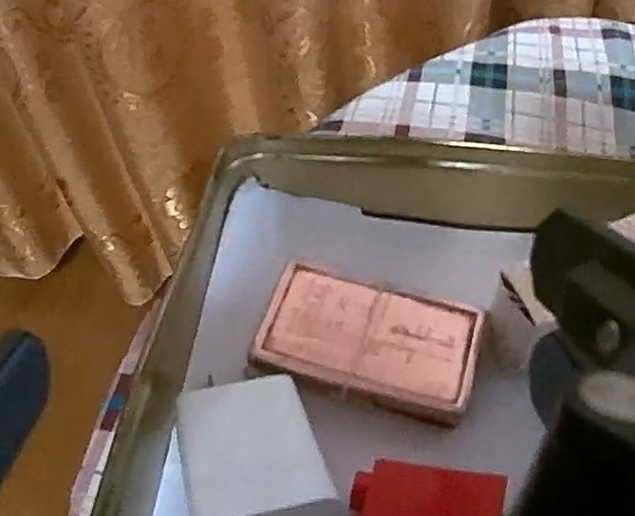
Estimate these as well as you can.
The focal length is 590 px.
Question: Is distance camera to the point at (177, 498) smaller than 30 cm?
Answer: yes

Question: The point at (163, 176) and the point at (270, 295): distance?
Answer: 45.9 cm

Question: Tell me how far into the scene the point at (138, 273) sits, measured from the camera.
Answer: 84.4 cm

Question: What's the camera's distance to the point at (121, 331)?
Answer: 90.2 cm

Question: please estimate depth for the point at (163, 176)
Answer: 63.4 cm

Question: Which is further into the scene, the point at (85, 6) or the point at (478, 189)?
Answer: the point at (85, 6)

